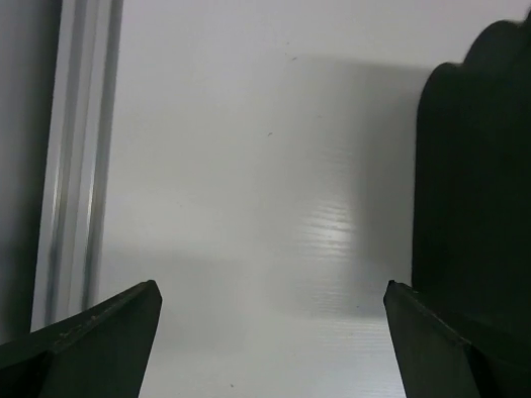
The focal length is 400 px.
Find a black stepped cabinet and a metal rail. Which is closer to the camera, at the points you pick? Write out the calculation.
Black stepped cabinet: at (513, 181), depth ≈ 22.7 cm
Metal rail: at (78, 161), depth ≈ 30.1 cm
Compare the depths: 22.7 < 30.1
Closer: black stepped cabinet
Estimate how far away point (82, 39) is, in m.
0.303
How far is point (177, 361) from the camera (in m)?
0.313
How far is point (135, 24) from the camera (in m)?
0.305
